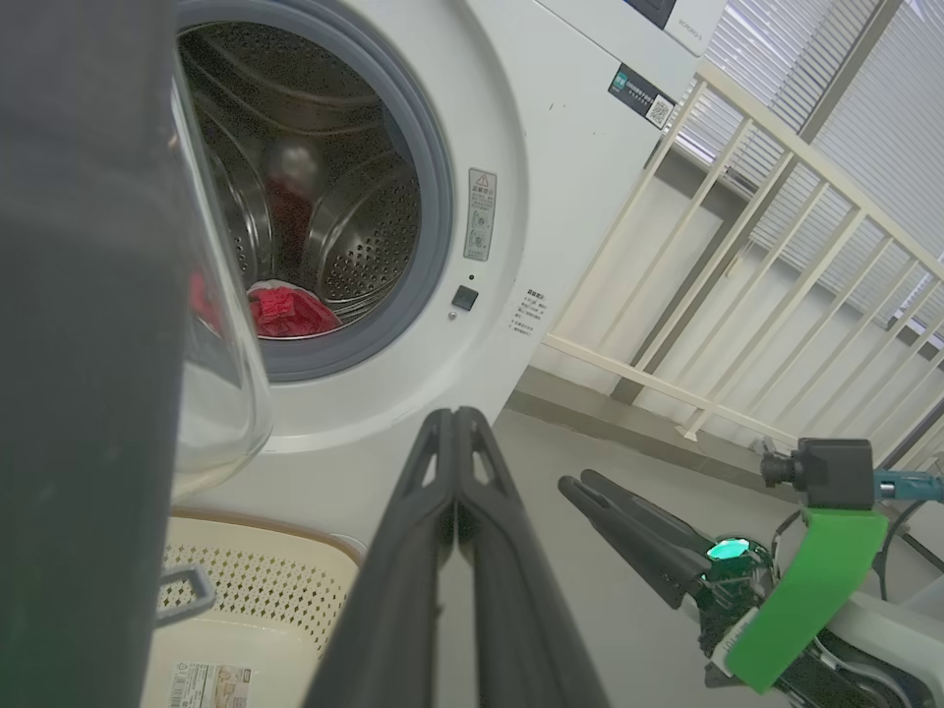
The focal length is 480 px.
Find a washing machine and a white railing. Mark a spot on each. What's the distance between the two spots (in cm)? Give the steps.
Washing machine: at (435, 126), depth ≈ 38.5 cm
White railing: at (841, 404), depth ≈ 176.0 cm
Gap in the image plane ≈ 149.0 cm
Depth gap = 176.0 − 38.5 = 137.5 cm
Distance = √(gap in the image plane² + depth gap²) = √(149.0² + 137.5²) = 202.7 cm
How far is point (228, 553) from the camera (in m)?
0.527
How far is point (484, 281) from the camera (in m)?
0.444
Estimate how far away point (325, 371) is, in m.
0.481
